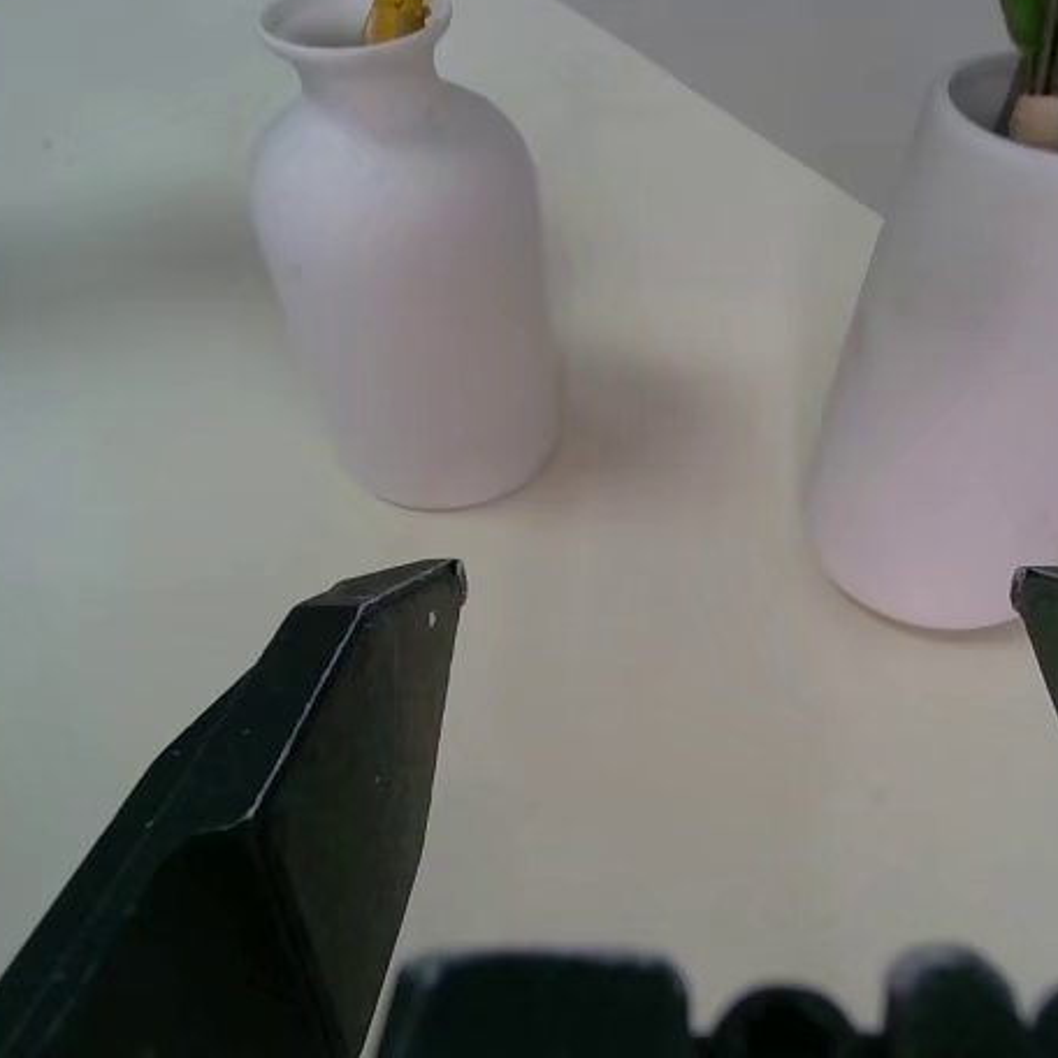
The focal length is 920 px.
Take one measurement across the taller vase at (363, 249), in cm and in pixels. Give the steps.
Real size: about 7.3 cm
Edges: (268, 261), (540, 229)
Size in pixels = sqrt((540 - 268)^2 + (261 - 229)^2) = 274 px
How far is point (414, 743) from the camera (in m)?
0.09
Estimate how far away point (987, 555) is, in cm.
25.1
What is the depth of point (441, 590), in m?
0.10
